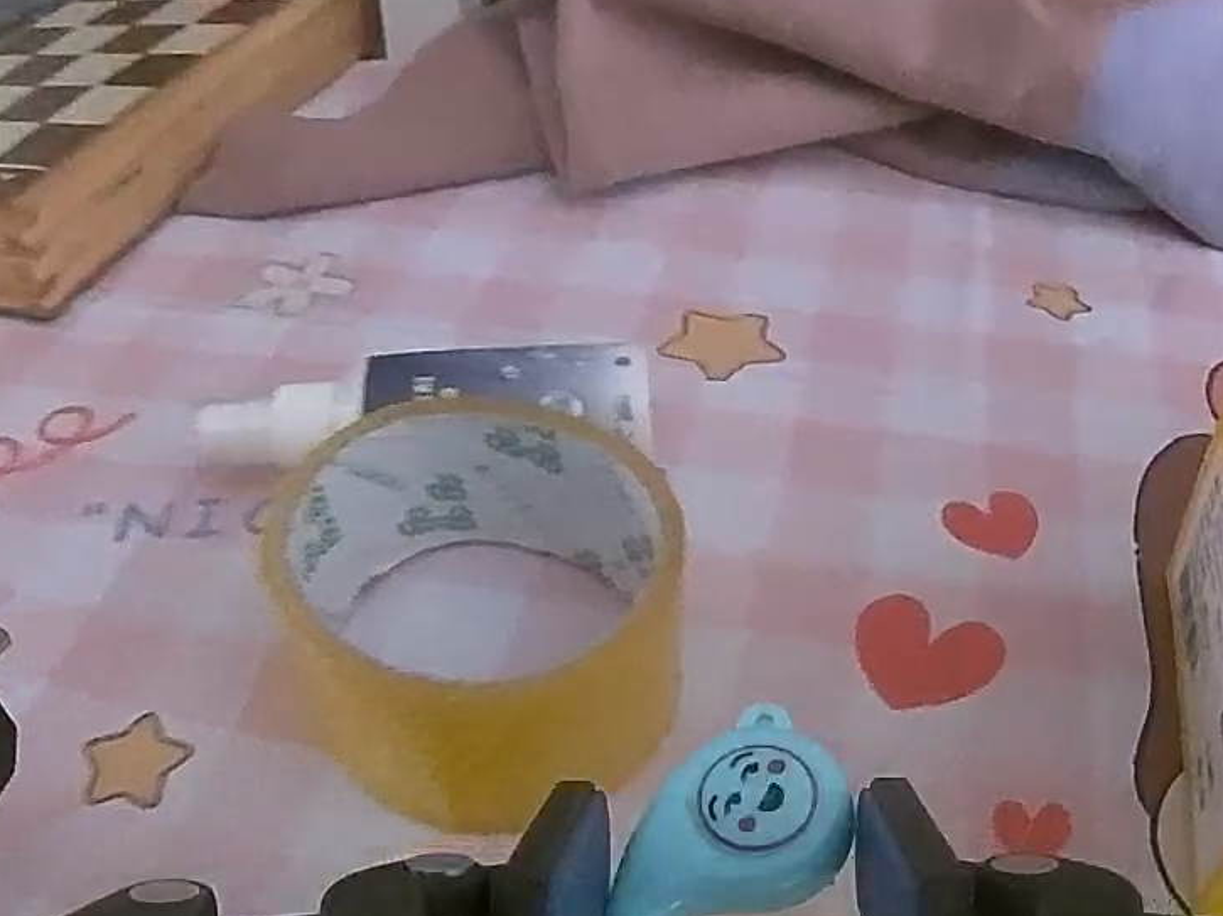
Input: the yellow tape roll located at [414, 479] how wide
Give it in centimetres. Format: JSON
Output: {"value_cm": 7.8}
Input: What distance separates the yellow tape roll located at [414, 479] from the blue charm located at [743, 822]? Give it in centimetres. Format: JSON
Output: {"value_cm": 16.5}
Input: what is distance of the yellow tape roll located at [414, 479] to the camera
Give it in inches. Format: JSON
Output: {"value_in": 11.3}
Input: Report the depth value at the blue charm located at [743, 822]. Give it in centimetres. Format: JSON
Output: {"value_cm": 14.5}
